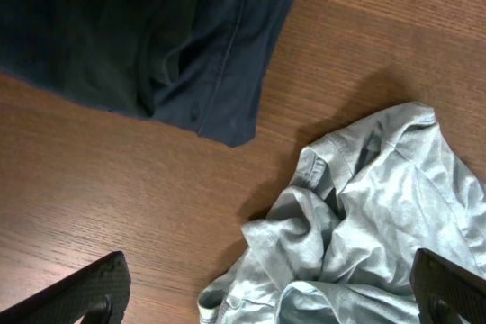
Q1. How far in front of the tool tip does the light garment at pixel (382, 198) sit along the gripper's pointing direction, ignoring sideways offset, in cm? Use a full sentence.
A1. Measured along the approach axis, the fingertips are short of the light garment at pixel (382, 198) by 13.0 centimeters.

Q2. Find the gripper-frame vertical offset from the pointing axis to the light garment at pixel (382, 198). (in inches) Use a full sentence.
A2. In the gripper's own frame, the vertical correction needed to align with the light garment at pixel (382, 198) is 2.3 inches down.

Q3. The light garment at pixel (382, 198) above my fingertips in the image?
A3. Yes.

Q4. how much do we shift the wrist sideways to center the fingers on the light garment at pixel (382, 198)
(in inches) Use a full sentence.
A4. The TCP must translate sideways to align with the light garment at pixel (382, 198), by 3.5 inches right.

